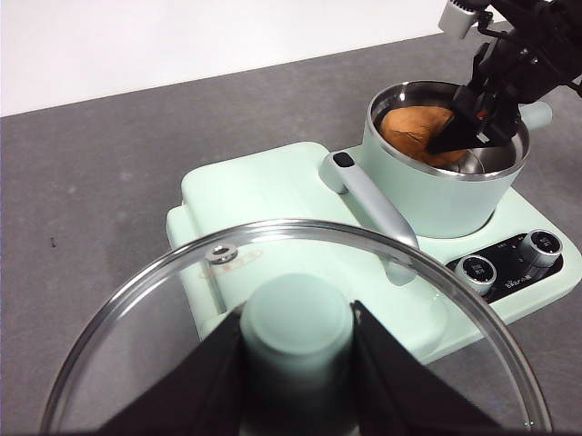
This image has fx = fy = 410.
Question: How much further away from here is the point at column 409, row 74 than the point at column 474, row 327? Answer in a sentence.
Answer: The extra depth of the point at column 409, row 74 over the point at column 474, row 327 is 23.2 inches.

Question: Estimate, in the real 3D scene, the distance from the point at column 504, row 411 to the point at column 474, row 327. Answer in a sentence.
Answer: The 3D distance between the point at column 504, row 411 and the point at column 474, row 327 comes to 1.3 inches.

Question: What's the 3D distance the point at column 409, row 74 to the point at column 487, row 257? Answer in a sentence.
Answer: The distance from the point at column 409, row 74 to the point at column 487, row 257 is 18.1 inches.

Question: I want to know how far the point at column 504, row 411 is from the camera. Answer in a sentence.
Answer: The distance from the camera to the point at column 504, row 411 is 5.4 inches.

Question: Depth estimate for the point at column 37, row 84, please. Answer in a sentence.
Answer: From the look of it, the point at column 37, row 84 is 23.7 inches from the camera.

Question: How far away from the viewer does the point at column 70, row 83 sit? Answer in a sentence.
Answer: From the viewpoint of this photo, the point at column 70, row 83 is 24.4 inches away.

Question: How far does the point at column 96, row 376 lie from the point of view of this shot? Answer in a sentence.
Answer: The camera sees the point at column 96, row 376 at a depth of 5.7 inches.

